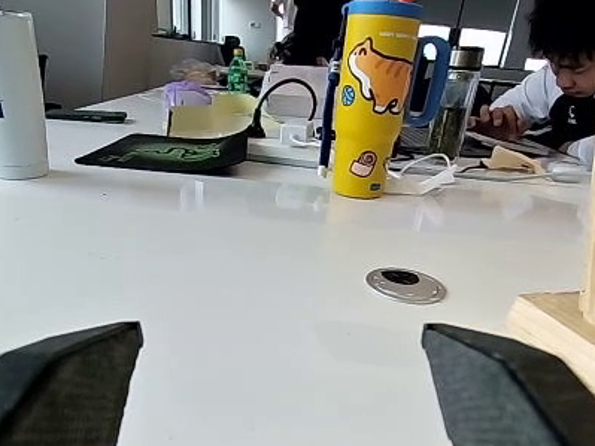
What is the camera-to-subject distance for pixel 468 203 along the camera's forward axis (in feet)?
2.001

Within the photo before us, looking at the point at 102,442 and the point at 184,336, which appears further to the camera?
the point at 184,336

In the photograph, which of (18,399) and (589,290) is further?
(589,290)

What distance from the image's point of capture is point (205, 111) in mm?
990

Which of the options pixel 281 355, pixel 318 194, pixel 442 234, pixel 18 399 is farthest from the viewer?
pixel 318 194

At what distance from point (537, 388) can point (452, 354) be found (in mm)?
20

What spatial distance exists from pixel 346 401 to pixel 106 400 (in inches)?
6.13

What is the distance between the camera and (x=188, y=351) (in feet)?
0.774

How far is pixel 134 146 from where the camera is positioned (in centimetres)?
77.6

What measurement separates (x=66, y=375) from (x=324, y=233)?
0.390 m

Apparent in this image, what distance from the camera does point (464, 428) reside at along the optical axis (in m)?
0.076

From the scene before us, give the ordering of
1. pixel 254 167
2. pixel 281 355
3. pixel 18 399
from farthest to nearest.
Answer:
pixel 254 167 → pixel 281 355 → pixel 18 399

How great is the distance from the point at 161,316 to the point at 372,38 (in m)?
0.409

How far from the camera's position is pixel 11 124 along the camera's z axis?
0.524 meters

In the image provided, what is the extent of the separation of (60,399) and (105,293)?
0.249 meters

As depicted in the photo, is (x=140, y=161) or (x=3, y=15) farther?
(x=140, y=161)

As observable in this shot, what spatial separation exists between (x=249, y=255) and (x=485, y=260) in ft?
0.699

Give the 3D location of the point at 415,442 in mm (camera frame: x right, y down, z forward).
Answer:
(52, 96, 188)

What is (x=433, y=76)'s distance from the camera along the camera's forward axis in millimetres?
617

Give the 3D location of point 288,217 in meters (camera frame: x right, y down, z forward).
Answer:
(-0.010, -0.005, 0.488)

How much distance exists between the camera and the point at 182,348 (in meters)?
0.239

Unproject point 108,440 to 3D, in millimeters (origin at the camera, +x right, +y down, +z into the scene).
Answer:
(-34, 39, 74)

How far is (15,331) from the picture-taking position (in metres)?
0.239
